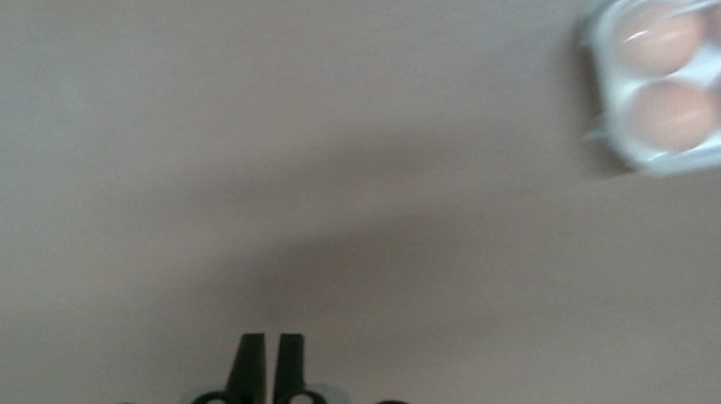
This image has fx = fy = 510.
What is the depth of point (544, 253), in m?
0.347
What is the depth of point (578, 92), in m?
0.319
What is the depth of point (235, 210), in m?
0.394
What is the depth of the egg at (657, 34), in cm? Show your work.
Actual span ≈ 3.9 cm
Endpoints: (632, 12), (687, 60)
Span in pixels = √((687 − 632)² + (60 − 12)²) = 73 px
Distance = focal length × actual span / span in pixels = 510 × 3.9 / 73 = 27.2 cm
